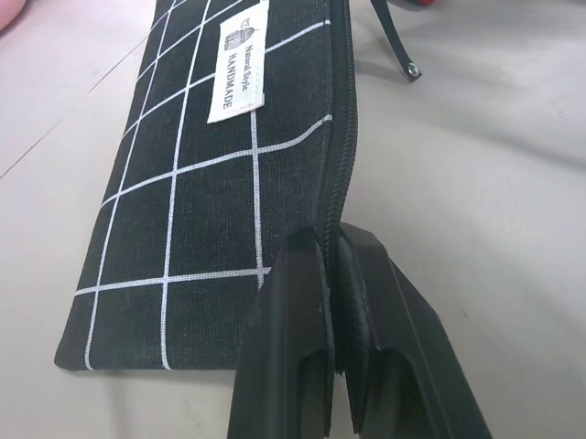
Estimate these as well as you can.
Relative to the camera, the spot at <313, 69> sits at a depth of 12 cm.
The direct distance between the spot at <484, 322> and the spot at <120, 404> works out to 13 cm.
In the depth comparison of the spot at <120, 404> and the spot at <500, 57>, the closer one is the spot at <120, 404>.
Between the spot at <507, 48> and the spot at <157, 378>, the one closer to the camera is the spot at <157, 378>.
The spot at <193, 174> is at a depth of 14 cm.
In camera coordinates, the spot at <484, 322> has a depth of 12 cm.
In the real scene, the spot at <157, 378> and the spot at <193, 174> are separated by 8 cm, point to point.
